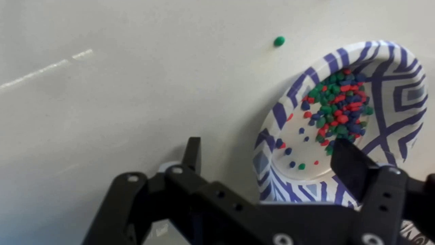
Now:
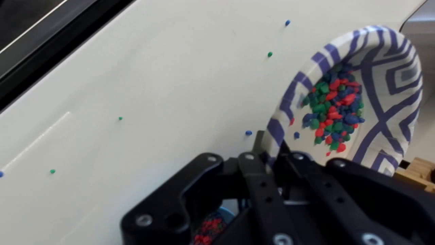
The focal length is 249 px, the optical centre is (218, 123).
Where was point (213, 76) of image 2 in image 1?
[125, 39]
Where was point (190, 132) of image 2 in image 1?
[39, 147]
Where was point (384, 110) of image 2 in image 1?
moved
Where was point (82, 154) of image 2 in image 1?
out of view
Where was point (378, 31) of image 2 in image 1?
moved
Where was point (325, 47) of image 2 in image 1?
moved
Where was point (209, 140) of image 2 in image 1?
[90, 174]
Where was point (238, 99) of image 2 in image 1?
[180, 112]
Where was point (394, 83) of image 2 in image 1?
moved
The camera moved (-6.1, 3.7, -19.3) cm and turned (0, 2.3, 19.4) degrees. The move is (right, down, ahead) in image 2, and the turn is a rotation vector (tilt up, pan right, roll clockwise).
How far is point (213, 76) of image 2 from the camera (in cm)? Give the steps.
Same point in image 1: (125, 39)
Lens distortion: small
Corrected for the turn = (125, 39) rotated by (0, -2.3, -19.4) degrees = (90, 75)
Parallax in x = 90 - 213 = -123 px
Pixels from centre = 90 - 218 = -128 px
Depth = (focal length * move right - pixels from centre * move ahead) / parallax = (249 * (-6.1) - (-128) * (-19.3)) / (-123) = (-1518.9 - 2470.4) / (-123) = -3989.3 / (-123) = 32.4 cm
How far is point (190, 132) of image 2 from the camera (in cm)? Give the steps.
Same point in image 1: (39, 147)
Lens distortion: small
Corrected for the turn = (39, 147) rotated by (0, -2.3, -19.4) degrees = (42, 209)
Parallax in x = 42 - 190 = -148 px
Pixels from centre = 42 - 218 = -176 px
Depth = (focal length * move right - pixels from centre * move ahead) / parallax = (249 * (-6.1) - (-176) * (-19.3)) / (-148) = (-1518.9 - 3396.8) / (-148) = -4915.7 / (-148) = 33.2 cm
